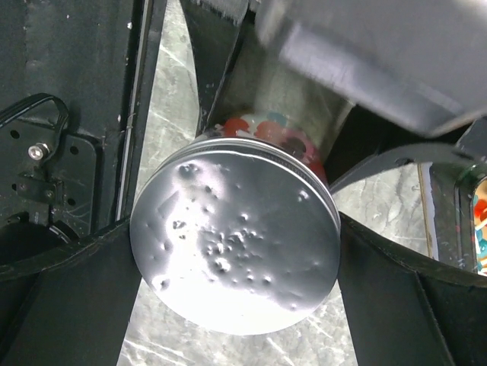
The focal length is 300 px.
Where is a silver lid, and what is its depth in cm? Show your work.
Position in the image: (236, 224)
Opposite edges: (158, 170), (318, 305)
Apparent span = sqrt((318 - 158)**2 + (305 - 170)**2) = 209 px
Real span ~ 8.3 cm
Distance from the camera = focal length * real span / apparent span = 300 * 8.3 / 209 = 11.9 cm
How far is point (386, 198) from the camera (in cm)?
21.7
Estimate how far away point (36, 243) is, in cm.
19.8
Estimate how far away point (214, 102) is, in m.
0.150
